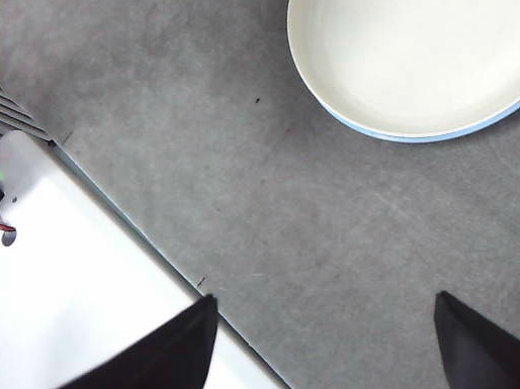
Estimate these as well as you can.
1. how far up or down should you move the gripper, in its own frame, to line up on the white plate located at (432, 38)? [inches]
Go 2.4 in up.
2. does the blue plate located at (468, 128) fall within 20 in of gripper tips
yep
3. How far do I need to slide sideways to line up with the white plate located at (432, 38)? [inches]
3.1 in right, approximately.
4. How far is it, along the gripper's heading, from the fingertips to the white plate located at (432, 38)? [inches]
Approximately 10.1 in.
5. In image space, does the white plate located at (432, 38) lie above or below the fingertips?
In the picture, the white plate located at (432, 38) is above the fingertips.
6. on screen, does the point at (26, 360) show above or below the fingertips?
The point at (26, 360) appears below the fingertips in the picture.
